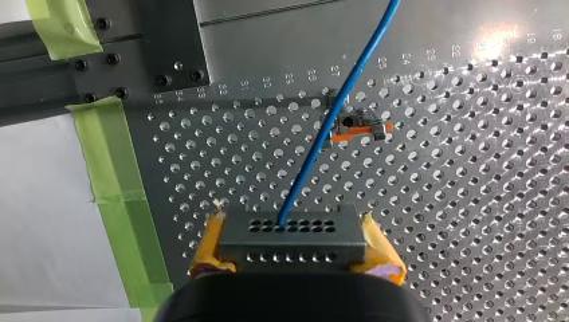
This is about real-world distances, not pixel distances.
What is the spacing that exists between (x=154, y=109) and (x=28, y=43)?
124 mm

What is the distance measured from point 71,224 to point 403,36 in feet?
1.183

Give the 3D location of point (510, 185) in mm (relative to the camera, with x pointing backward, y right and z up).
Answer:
(-366, 202, -12)

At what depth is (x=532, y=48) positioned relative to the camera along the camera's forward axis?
1.090 ft

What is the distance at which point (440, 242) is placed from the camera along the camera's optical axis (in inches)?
15.17

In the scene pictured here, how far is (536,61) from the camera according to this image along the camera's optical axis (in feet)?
1.097

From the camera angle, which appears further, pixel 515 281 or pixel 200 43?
pixel 515 281

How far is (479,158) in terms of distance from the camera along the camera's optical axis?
1.183 ft

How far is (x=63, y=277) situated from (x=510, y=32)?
0.483 m

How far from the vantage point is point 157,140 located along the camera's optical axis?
376 millimetres

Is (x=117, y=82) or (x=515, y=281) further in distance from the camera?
(x=515, y=281)

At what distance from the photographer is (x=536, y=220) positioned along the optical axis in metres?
0.373

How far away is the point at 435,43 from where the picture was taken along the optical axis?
336mm

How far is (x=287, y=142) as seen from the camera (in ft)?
1.208

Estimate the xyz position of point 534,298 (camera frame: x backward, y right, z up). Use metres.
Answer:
(-0.395, 0.242, -0.123)

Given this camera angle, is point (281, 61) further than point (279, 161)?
No

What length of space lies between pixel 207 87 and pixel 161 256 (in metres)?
0.178

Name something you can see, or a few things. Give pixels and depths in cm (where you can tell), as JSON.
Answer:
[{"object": "orange-tipped clip", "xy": [356, 126], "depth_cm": 21.2}, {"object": "blue cable", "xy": [361, 65]}, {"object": "grey connector", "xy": [316, 244]}]
